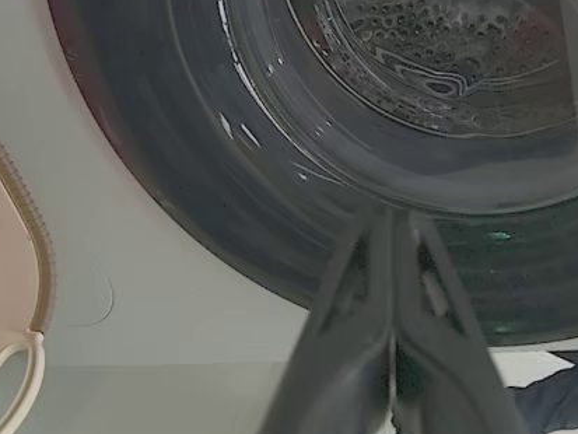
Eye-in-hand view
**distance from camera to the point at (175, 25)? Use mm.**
Along the camera's viewing axis, the point at (175, 25) is 392 millimetres out.

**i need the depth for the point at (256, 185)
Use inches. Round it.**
From the lens, the point at (256, 185) is about 17 inches away.

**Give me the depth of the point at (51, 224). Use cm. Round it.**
The point at (51, 224) is at a depth of 52 centimetres.

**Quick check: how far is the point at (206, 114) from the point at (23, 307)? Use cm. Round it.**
The actual distance between the point at (206, 114) and the point at (23, 307) is close to 19 centimetres.

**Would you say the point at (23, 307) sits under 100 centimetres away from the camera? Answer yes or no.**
yes

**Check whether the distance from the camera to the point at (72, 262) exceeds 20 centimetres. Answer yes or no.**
yes

